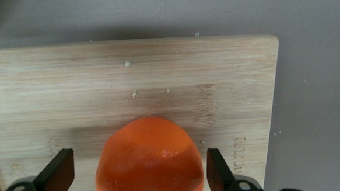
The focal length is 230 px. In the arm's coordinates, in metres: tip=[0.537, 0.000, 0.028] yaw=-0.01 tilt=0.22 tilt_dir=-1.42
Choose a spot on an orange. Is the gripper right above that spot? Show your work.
Orange: at (150, 161)
Where the gripper would land: (141, 153)
Error right in the image ≈ 0.007 m
Error up in the image ≈ 0.015 m (as if seen from straight overhead; perspective puts the point's pixel below the landing spot)
Image right, in the arm's axes = (cos(yaw), sin(yaw)) = (cos(-0.01), sin(-0.01)) = (1.000, -0.010)
Image up, in the arm's axes = (-sin(yaw), cos(yaw)) = (0.010, 1.000)
Move = error right · image right + error up · image up = 0.007 · (1.000, -0.010) + 0.015 · (0.010, 1.000) = (0.007, 0.015) m
New position = tip + move = (0.537, 0.000) + (0.007, 0.015) = (0.544, 0.015) m
Length of the move = √(0.007² + 0.015²) = 0.017 m
Lined up (within 0.02 m)? 0.017 < 0.02, so yes
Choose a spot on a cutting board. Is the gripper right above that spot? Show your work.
Cutting board: at (141, 83)
Where the gripper would land: (141, 153)
Error right in the image ≈ 0.002 m
Error up in the image ≈ 0.046 m
Image right, in the arm's axes = (cos(yaw), sin(yaw)) = (cos(-0.01), sin(-0.01)) = (1.000, -0.010)
Image up, in the arm's axes = (-sin(yaw), cos(yaw)) = (0.010, 1.000)
Move = error right · image right + error up · image up = 0.002 · (1.000, -0.010) + 0.046 · (0.010, 1.000) = (0.002, 0.046) m
New position = tip + move = (0.537, 0.000) + (0.002, 0.046) = (0.539, 0.046) m
Length of the move = √(0.002² + 0.046²) = 0.046 m
Lined up (within 0.02 m)? 0.046 ≥ 0.02, so no
